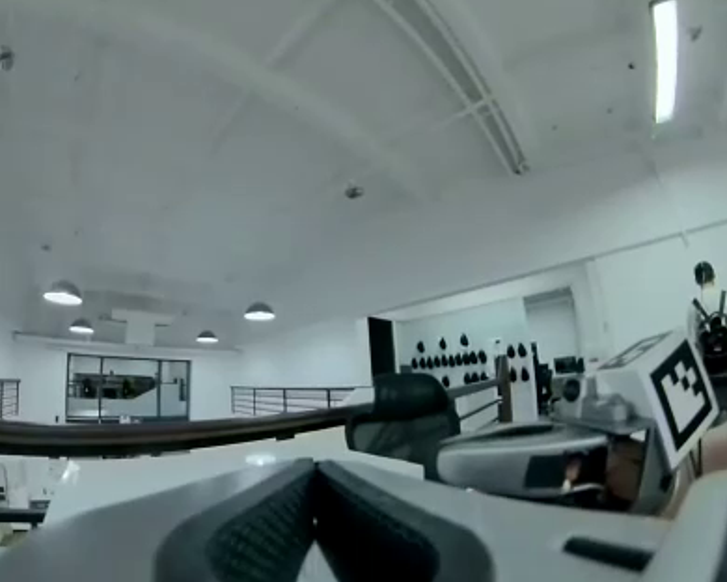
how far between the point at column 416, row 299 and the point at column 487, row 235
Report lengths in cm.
roughly 122.1 centimetres

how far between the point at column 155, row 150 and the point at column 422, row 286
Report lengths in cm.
roughly 360.8 centimetres

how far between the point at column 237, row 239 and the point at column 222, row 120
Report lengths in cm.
roughly 217.2 centimetres

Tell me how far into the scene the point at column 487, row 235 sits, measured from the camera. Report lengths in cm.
roughly 341.4 centimetres

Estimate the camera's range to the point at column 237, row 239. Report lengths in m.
roughly 4.184 metres

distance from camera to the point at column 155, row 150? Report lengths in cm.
roughly 233.8 centimetres

